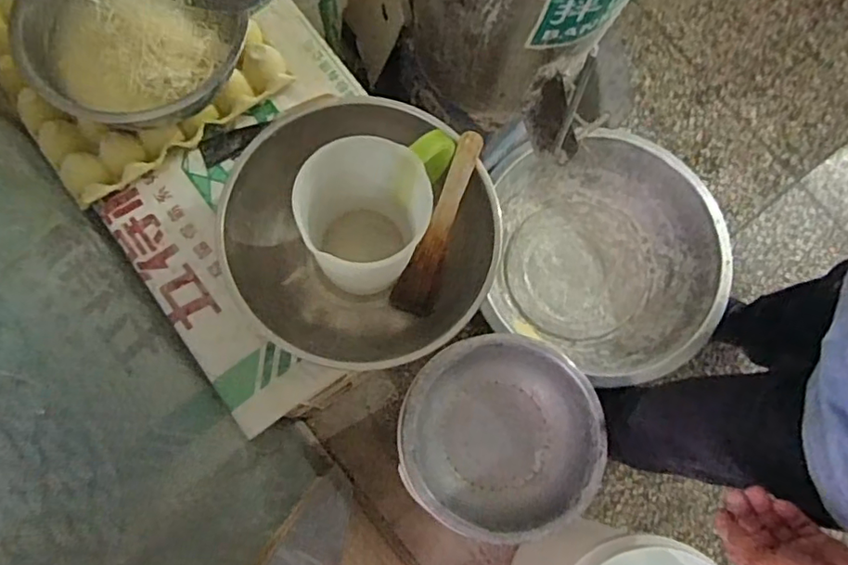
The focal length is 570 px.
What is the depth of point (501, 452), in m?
0.84
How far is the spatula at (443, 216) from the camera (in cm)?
62.7
